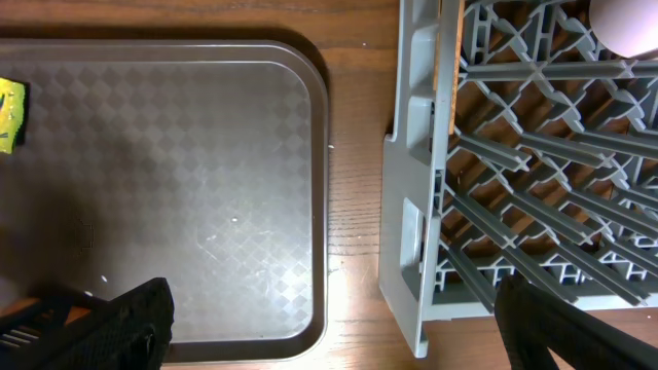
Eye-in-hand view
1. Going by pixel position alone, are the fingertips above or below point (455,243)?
below
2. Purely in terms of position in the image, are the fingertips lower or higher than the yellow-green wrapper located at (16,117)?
lower
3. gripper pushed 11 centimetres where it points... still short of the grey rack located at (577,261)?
yes
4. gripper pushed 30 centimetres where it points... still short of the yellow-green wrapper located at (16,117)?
no
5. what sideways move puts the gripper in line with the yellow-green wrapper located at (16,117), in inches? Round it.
left by 10 inches
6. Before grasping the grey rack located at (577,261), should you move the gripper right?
yes
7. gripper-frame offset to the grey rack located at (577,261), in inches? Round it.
right by 9 inches; down by 4 inches; forward by 7 inches
